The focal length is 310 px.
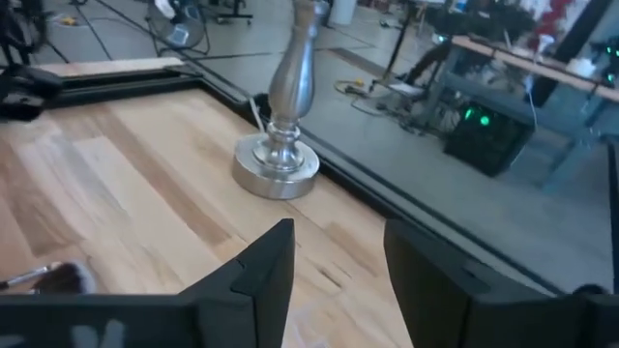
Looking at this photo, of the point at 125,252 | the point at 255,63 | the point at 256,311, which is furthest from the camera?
the point at 255,63

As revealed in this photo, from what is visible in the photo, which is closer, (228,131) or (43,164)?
(43,164)

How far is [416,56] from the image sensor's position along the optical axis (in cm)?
323.6

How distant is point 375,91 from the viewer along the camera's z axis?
3.449 meters

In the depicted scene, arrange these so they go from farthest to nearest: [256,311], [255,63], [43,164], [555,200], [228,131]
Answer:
[255,63] → [555,200] → [228,131] → [43,164] → [256,311]

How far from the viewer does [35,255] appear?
288 mm

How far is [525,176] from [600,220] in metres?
0.559

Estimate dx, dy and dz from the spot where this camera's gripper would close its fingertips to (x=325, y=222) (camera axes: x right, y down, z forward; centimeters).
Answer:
(0.9, 4.4, 30.2)

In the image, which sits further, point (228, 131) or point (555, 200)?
point (555, 200)

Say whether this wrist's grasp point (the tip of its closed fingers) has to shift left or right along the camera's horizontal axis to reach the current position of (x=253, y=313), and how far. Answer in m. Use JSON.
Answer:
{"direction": "left", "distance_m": 0.021}

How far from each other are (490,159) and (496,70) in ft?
2.793

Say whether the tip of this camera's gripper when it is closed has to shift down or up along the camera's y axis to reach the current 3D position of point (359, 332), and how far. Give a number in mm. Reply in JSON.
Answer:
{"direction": "down", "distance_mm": 132}

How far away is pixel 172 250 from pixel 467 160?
2.647m

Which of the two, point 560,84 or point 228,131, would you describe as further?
point 560,84

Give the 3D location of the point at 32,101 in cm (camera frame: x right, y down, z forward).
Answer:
(-25.3, -6.7, 28.3)

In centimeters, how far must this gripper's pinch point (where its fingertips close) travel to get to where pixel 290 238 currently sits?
2.5

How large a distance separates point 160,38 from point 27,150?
118.57 inches

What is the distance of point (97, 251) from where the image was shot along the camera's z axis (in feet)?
1.000

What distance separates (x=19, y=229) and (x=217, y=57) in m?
3.195

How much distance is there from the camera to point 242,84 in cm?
279.7

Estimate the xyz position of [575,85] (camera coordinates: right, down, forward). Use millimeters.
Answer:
(2068, -698, 2422)

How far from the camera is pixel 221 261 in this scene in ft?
1.076

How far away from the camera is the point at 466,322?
0.198 feet

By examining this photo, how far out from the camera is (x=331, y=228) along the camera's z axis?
40.5 cm

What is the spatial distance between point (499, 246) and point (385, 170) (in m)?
0.827

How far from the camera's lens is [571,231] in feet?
6.848

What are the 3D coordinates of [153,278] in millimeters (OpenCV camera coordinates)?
(-149, 98, 296)
